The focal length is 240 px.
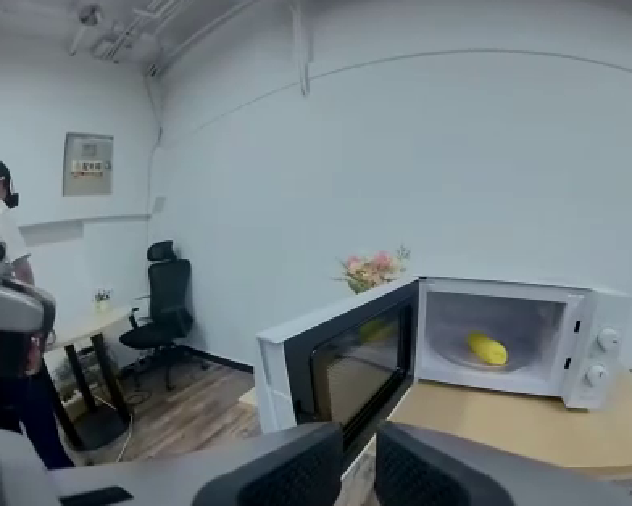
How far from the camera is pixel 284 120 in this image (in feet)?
5.168

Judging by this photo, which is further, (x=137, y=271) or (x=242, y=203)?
(x=137, y=271)

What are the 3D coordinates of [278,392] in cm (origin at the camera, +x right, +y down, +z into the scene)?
(-3.9, 12.6, 20.1)

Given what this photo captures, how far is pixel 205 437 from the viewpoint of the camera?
118.0cm

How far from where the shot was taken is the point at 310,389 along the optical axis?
21.4 cm

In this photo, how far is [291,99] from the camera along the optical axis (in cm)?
155.0

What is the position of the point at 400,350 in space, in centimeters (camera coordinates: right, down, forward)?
(15.9, 18.4, 41.7)

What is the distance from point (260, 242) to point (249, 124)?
856 millimetres

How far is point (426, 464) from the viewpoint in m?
0.053

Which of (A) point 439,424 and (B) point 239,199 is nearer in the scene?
(A) point 439,424

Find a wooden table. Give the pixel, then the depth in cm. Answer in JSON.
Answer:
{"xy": [552, 427], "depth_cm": 23.7}

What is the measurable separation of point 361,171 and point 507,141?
0.767 meters

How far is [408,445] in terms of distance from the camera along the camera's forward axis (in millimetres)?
66

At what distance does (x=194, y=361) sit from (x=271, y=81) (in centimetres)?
243.3

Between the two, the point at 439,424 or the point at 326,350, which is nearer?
the point at 326,350

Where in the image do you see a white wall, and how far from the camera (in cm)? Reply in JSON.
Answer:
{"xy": [518, 129], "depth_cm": 92.9}

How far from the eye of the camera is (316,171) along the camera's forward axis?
4.797ft

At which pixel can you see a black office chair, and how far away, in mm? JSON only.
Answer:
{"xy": [165, 298], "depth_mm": 2080}

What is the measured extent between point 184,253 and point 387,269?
2.052 meters

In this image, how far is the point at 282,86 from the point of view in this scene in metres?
1.582
